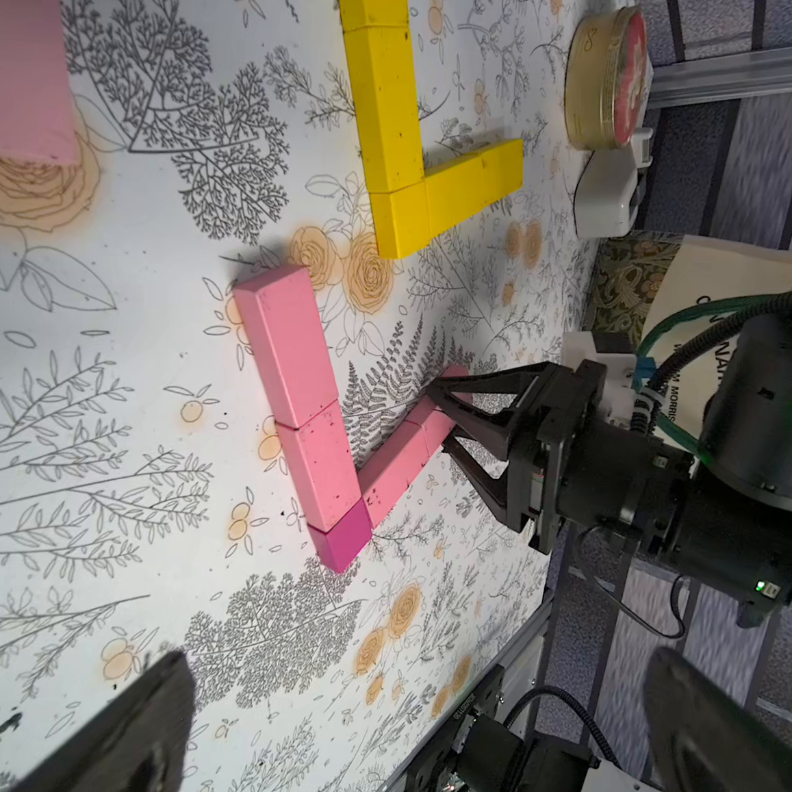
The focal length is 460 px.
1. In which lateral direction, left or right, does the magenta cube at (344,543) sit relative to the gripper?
left
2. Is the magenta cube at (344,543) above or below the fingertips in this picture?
Above.
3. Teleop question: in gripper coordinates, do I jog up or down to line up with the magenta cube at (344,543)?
Down.
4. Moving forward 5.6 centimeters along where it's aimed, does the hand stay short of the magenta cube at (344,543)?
Yes.
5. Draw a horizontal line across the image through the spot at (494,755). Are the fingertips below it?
No.
